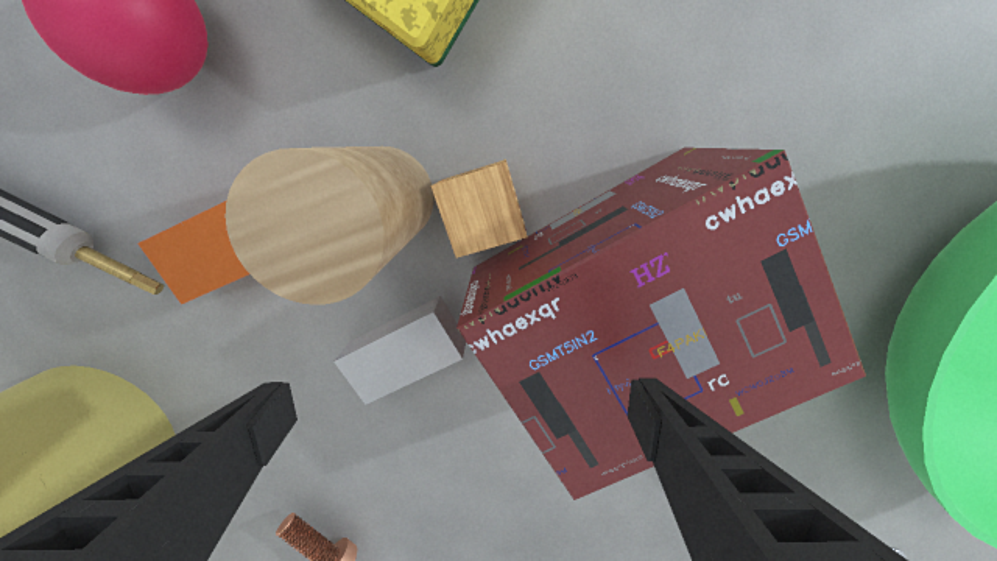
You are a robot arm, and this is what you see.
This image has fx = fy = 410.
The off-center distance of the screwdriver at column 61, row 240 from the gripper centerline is 16.1 centimeters to the left.
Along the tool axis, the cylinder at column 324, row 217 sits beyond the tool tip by 0.9 centimeters.
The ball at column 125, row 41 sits 13.9 centimeters from the gripper's fingertips.
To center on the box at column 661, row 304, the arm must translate right.
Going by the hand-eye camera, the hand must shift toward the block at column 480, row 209 up.
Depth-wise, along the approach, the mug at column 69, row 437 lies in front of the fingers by 4.5 centimeters.
